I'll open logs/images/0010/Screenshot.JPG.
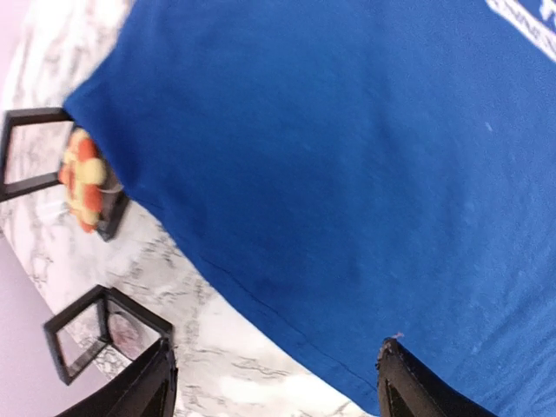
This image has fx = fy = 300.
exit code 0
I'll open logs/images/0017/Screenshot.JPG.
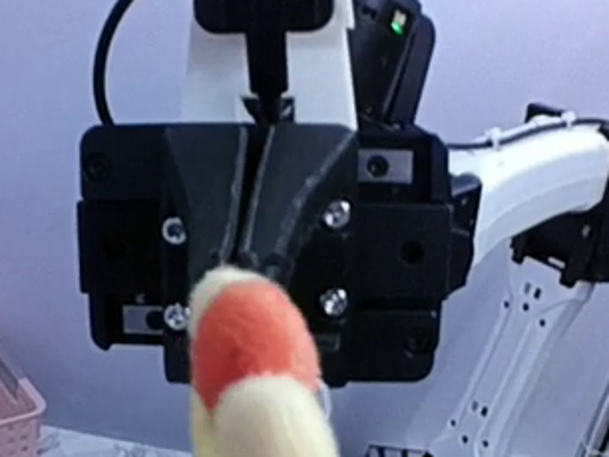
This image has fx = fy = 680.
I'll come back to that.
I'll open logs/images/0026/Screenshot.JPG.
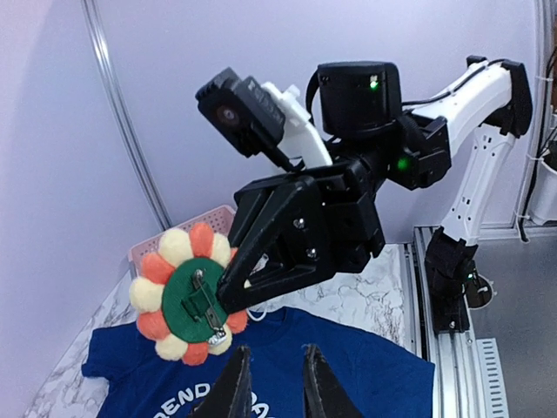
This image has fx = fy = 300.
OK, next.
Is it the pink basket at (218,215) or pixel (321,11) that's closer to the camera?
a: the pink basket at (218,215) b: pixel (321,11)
b
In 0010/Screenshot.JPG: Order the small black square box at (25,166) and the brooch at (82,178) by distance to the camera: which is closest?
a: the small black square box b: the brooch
b
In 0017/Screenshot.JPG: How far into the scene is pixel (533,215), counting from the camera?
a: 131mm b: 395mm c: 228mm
b
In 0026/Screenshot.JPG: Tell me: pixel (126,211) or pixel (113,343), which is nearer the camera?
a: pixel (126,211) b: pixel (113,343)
b
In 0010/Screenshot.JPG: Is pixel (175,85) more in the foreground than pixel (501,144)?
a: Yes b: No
b
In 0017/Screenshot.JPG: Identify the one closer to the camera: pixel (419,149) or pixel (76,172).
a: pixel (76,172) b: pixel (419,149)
b
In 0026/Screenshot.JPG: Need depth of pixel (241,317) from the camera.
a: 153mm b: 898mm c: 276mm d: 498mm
a
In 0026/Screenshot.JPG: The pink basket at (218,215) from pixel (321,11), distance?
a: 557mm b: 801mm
a
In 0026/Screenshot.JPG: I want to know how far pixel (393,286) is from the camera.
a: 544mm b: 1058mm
a
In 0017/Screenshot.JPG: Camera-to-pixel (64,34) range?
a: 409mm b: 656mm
b
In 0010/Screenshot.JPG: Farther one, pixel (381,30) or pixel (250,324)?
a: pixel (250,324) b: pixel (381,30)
a
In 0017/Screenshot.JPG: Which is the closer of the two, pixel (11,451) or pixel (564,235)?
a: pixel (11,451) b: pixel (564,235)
b
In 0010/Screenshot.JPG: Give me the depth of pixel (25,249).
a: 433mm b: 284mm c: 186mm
b
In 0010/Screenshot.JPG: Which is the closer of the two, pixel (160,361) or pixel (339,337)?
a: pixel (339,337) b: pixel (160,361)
b
